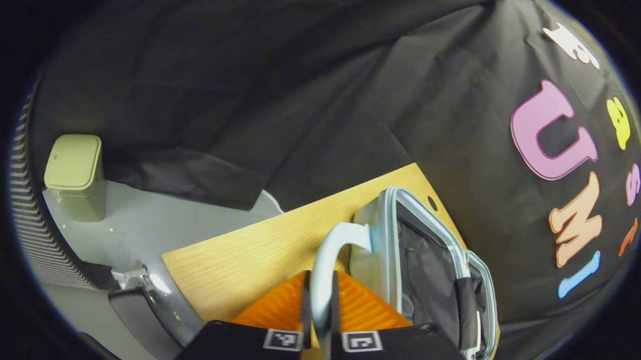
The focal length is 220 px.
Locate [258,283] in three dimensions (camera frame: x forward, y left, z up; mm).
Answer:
(130, 45, -83)

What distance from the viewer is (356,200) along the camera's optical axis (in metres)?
0.274

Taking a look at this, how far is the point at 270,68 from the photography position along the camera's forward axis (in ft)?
1.560

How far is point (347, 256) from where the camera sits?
0.198m

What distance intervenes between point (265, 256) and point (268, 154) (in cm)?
66.4

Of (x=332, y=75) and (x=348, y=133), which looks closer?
(x=332, y=75)

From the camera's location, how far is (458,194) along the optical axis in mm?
603

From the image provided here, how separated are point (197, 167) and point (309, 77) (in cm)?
49.9

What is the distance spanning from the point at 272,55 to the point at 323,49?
144mm

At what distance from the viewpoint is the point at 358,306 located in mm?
88

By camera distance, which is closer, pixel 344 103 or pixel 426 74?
pixel 426 74

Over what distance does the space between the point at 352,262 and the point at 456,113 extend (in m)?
0.633

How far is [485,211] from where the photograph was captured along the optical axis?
0.546m

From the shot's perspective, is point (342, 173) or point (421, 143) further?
point (342, 173)

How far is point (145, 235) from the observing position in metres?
0.535

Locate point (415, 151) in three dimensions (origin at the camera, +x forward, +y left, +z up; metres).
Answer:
(0.671, -0.322, 0.113)

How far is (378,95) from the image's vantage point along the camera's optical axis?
65.7 cm

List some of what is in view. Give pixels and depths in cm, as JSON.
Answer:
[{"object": "pale handle", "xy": [327, 262], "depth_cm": 12.2}, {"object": "open suitcase", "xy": [427, 269], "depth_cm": 23.1}]
